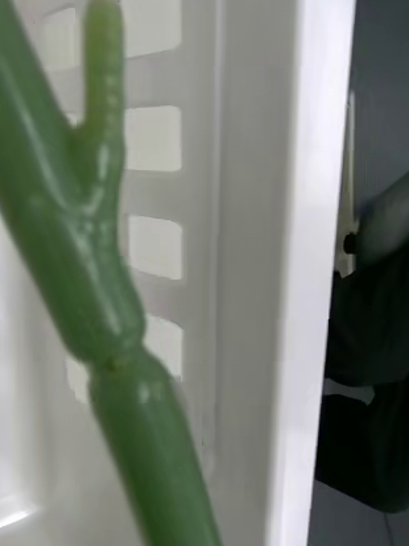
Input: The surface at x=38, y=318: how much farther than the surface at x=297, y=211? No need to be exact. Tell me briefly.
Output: I'd say 7 centimetres.
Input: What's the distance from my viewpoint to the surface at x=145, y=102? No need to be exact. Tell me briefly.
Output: I'd estimate 12 centimetres.
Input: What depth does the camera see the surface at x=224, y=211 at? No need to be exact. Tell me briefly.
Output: That's 11 centimetres.
